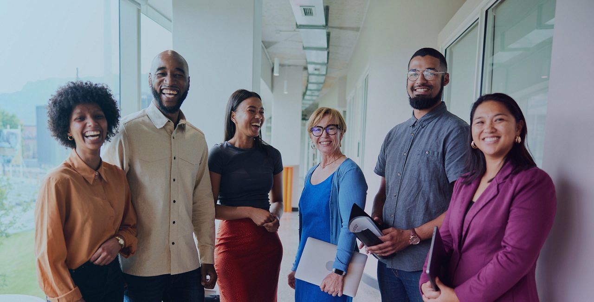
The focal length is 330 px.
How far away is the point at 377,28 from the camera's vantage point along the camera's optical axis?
4.07m

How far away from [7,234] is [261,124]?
6.38ft

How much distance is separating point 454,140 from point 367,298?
268 centimetres

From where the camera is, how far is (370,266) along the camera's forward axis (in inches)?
151

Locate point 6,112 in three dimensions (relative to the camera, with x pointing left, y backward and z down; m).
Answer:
(2.00, -2.24, -0.27)

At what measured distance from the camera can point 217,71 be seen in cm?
299

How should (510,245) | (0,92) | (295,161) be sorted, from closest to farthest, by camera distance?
(510,245) → (0,92) → (295,161)

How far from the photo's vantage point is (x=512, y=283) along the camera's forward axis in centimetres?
101

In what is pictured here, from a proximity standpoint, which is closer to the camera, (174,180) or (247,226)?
(174,180)

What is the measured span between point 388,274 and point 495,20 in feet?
5.95

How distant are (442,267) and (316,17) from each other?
3.85 meters

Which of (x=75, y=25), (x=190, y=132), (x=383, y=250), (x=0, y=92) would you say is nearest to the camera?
(x=383, y=250)

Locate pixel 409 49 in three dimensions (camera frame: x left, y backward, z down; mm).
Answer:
(-1170, -3396, -1056)

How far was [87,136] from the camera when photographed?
135 cm

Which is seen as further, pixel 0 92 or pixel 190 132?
pixel 0 92

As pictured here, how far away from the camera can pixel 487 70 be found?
88.4 inches

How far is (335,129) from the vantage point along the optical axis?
1812mm

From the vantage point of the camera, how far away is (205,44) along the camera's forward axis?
117 inches

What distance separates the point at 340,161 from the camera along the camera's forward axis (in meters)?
1.82

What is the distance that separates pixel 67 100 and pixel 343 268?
4.72 feet

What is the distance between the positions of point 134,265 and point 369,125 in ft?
9.83

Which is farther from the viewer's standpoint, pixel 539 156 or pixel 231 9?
pixel 231 9

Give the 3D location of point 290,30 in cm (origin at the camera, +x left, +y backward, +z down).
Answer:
(13, -608, -225)
